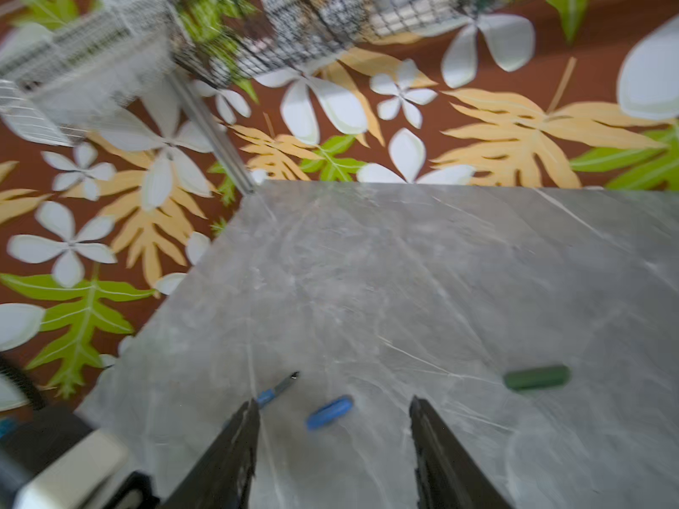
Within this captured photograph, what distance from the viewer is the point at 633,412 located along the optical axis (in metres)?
0.26

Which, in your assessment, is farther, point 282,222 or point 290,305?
point 282,222

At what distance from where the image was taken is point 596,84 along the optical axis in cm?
33.0

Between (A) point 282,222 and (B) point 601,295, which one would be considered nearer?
(B) point 601,295

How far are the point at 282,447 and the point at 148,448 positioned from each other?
0.730 feet

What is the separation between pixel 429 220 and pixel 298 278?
0.24m

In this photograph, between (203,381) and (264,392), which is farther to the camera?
(203,381)

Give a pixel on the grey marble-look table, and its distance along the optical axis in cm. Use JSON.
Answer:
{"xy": [498, 272], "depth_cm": 38.2}

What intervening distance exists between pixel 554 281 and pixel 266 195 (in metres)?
0.60

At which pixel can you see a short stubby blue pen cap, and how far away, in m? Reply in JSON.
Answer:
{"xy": [329, 412], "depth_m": 0.340}

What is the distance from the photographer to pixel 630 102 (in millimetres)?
330

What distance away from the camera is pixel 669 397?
260 mm

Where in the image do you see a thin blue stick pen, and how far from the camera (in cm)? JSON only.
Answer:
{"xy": [277, 390], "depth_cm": 38.6}

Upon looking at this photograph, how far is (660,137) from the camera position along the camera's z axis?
1.116 ft

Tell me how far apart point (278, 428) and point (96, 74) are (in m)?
0.52

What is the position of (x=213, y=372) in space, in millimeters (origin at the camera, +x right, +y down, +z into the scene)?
(-200, 175, 449)

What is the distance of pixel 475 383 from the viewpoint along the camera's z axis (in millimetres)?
316

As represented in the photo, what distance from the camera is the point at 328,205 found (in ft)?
1.98

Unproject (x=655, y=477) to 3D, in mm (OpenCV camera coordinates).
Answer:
(250, 165, 234)

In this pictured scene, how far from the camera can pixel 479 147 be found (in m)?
0.45
